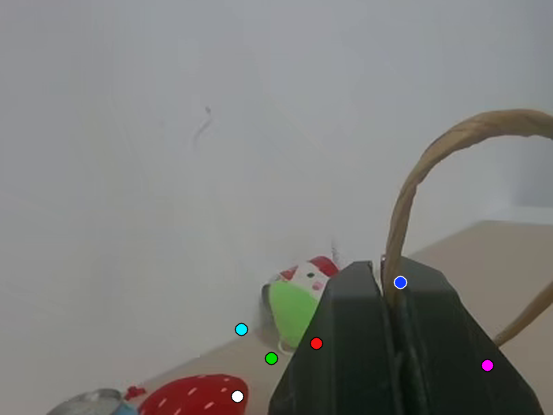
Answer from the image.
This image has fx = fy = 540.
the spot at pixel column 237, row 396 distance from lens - 435 millimeters
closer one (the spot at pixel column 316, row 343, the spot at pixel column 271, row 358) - the spot at pixel column 316, row 343
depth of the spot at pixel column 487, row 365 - 63 millimeters
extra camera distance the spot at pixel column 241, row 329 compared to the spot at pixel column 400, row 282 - 556 millimeters
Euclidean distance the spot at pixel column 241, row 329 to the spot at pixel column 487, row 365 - 589 millimeters
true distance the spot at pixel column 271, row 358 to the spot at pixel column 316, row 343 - 515 millimeters
